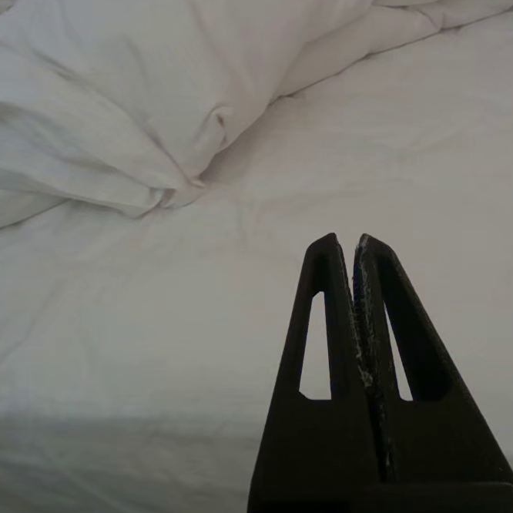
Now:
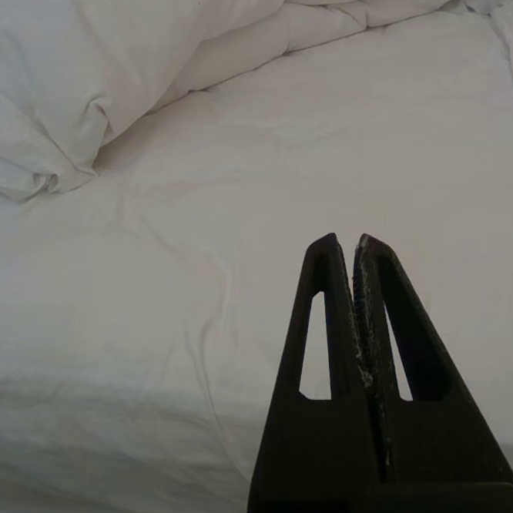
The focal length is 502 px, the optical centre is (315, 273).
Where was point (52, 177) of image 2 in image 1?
[168, 192]
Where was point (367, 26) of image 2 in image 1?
[441, 28]
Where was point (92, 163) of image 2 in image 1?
[200, 176]
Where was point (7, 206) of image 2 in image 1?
[122, 223]
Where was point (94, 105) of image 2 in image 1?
[214, 115]
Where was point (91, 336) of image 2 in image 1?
[250, 369]
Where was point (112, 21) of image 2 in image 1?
[227, 26]
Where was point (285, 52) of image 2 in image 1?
[365, 55]
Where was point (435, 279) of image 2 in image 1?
out of view
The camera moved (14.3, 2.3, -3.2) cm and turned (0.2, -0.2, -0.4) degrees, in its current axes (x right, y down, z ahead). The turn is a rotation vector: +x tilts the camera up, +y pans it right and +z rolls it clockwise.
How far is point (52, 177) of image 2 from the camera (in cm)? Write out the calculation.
Same point in image 1: (168, 192)
Lens distortion: small
Without the rotation = (168, 192) rotated by (-0.2, 0.2, 0.4) degrees = (171, 193)
Shift in x = 171 - 52 = 119 px
Pixels from centre = 171 - 315 = -144 px
Depth = (focal length * move right - pixels from centre * move ahead) / shift = (502 * 14.3 - (-144) * (-3.2)) / 119 = (7178.6 - 460.8) / 119 = 6717.8 / 119 = 56.5 cm
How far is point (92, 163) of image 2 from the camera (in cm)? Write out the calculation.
Same point in image 1: (200, 176)
Lens distortion: small
Without the rotation = (200, 176) rotated by (-0.2, 0.2, 0.4) degrees = (203, 177)
Shift in x = 203 - 92 = 111 px
Pixels from centre = 203 - 315 = -112 px
Depth = (focal length * move right - pixels from centre * move ahead) / shift = (502 * 14.3 - (-112) * (-3.2)) / 111 = (7178.6 - 358.4) / 111 = 6820.2 / 111 = 61.4 cm
